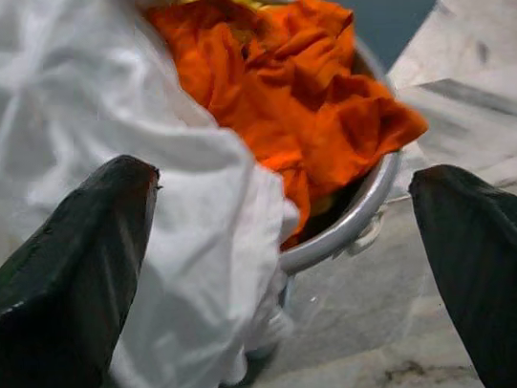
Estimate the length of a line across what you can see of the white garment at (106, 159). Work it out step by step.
True size ≈ 12.1 cm
Endpoints: (11, 226), (192, 100)
Apparent size = √((192 - 11)² + (226 - 100)²) = 221 px
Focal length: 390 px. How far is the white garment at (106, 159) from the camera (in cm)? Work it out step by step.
Depth = focal length × true size / apparent size = 390 × 12.1 / 221 = 21.4 cm
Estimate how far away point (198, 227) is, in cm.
20.4
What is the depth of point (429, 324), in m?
0.80
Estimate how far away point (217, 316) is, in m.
0.20
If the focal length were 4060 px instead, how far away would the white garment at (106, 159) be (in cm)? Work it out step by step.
Depth = focal length × true size / apparent size = 4060 × 12.1 / 221 = 222.3 cm
